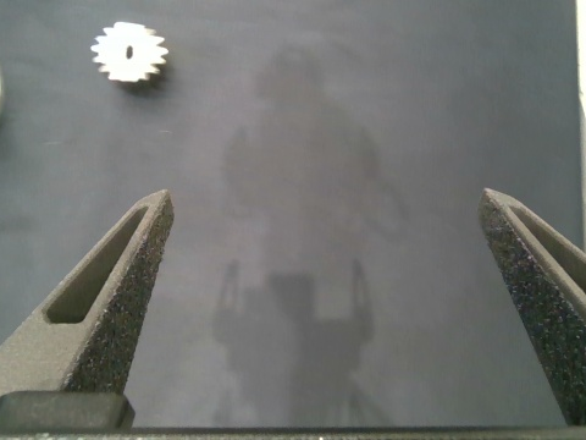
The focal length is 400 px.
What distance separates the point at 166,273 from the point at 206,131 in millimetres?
126

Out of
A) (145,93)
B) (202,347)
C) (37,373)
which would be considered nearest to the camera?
(37,373)

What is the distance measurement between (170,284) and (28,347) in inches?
10.36

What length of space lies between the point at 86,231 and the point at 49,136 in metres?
0.09

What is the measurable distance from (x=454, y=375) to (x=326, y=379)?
0.11 metres

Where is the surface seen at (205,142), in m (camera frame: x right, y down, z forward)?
(-0.076, -0.067, 0.342)

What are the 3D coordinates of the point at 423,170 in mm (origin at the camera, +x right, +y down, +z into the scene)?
(114, -44, 350)

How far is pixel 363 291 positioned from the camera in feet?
1.10

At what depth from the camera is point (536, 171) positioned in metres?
0.36

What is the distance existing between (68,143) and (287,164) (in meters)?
0.19

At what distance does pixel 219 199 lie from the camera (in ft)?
1.10

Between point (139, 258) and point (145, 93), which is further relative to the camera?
point (145, 93)

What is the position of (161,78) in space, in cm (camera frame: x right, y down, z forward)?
(-11.5, -12.4, 34.6)

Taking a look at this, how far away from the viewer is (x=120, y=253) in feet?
0.33

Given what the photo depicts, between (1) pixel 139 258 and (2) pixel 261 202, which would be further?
(2) pixel 261 202

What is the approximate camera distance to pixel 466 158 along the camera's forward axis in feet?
1.16

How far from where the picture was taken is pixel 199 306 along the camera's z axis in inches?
12.84

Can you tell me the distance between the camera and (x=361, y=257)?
338 millimetres

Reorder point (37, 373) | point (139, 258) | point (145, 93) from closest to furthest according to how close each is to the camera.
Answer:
point (37, 373)
point (139, 258)
point (145, 93)

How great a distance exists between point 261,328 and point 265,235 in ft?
0.25

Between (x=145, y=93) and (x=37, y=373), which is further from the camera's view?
(x=145, y=93)

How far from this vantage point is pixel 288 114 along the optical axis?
34.9 cm

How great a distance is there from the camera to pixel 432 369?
1.085 feet
